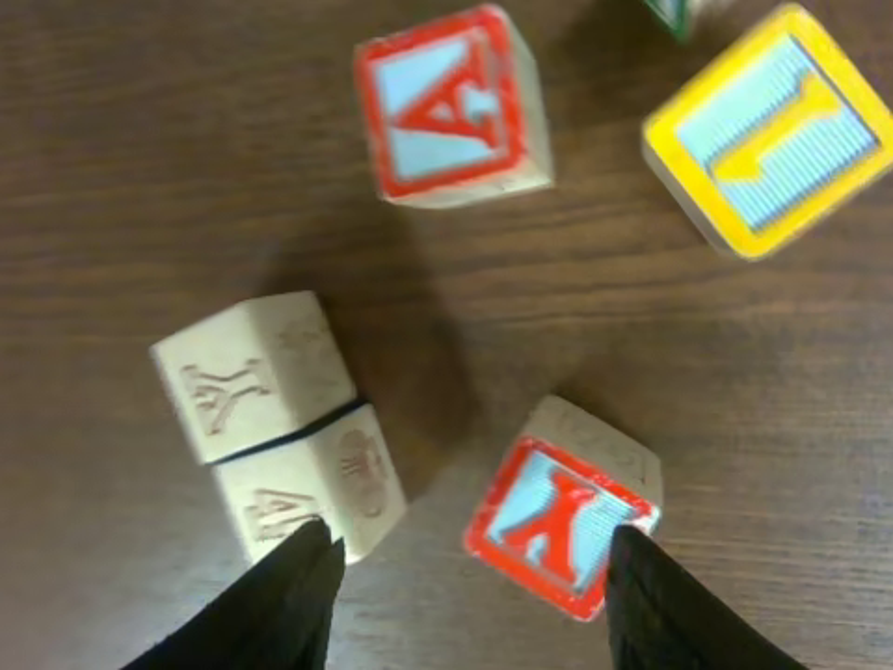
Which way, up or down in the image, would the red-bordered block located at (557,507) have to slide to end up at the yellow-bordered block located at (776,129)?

up

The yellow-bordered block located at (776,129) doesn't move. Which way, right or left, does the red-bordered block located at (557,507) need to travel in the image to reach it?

right

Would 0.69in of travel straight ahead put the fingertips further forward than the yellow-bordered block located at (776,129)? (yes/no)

no

